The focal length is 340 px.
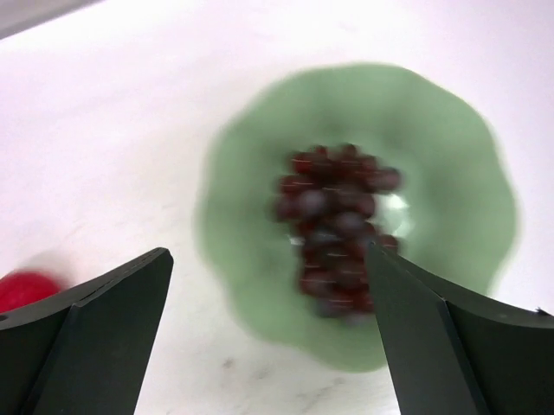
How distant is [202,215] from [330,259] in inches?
4.12

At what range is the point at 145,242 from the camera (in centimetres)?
34.4

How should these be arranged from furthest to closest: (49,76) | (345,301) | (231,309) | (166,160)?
1. (49,76)
2. (166,160)
3. (231,309)
4. (345,301)

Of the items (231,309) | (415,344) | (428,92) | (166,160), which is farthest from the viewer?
(166,160)

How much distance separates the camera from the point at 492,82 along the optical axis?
307 mm

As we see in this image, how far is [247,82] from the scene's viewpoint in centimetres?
35.3

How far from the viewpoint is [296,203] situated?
0.849 ft

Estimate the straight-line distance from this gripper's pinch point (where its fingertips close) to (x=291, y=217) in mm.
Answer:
121

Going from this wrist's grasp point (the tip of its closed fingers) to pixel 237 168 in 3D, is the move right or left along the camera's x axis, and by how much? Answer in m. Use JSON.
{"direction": "left", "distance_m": 0.029}

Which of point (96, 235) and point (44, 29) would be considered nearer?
point (96, 235)

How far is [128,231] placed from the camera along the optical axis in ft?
1.148

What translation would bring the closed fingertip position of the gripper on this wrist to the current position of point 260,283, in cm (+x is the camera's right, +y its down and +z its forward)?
(-0.9, 3.8, 11.9)

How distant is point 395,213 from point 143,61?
1.046 feet

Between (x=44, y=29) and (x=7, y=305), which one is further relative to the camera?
(x=44, y=29)

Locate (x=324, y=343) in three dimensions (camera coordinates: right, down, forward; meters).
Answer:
(0.032, 0.094, 0.240)

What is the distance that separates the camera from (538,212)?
28.2cm

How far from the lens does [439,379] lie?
0.268 feet

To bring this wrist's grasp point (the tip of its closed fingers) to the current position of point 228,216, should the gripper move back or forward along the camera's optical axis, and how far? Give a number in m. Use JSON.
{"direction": "forward", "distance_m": 0.127}

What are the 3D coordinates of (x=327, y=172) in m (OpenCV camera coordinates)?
(0.037, -0.029, 0.259)

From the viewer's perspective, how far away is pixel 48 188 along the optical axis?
0.377m

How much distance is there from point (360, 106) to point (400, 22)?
0.123m

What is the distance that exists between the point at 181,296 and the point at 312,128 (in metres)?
0.200

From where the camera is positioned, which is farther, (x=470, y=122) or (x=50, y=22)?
(x=50, y=22)

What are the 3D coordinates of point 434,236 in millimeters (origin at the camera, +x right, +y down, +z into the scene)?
(129, 21, 280)

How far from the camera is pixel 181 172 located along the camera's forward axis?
35.0 centimetres

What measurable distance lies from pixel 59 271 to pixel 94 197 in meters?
0.086

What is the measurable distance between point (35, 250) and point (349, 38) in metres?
0.401
